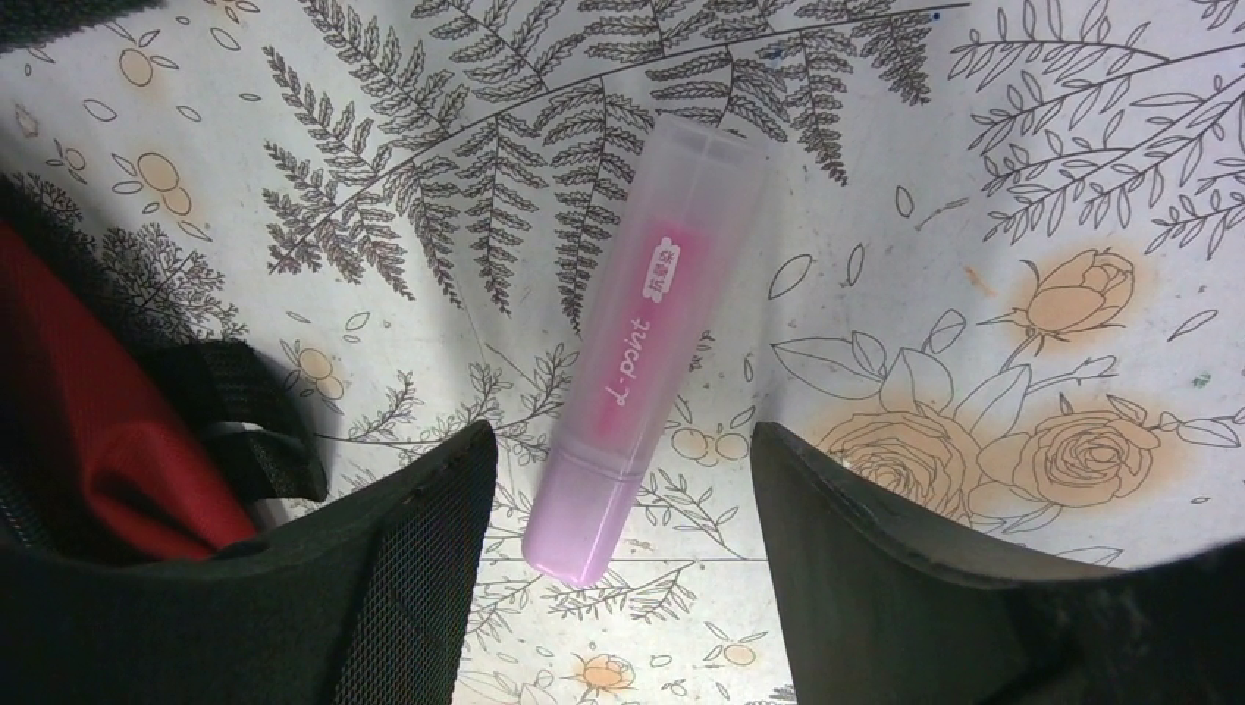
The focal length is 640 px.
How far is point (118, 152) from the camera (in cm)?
15.7
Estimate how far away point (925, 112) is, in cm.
11.5
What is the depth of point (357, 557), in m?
0.07
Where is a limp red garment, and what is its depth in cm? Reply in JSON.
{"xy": [118, 451], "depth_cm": 15.8}
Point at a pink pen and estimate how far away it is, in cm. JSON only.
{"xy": [698, 179], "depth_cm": 12.4}
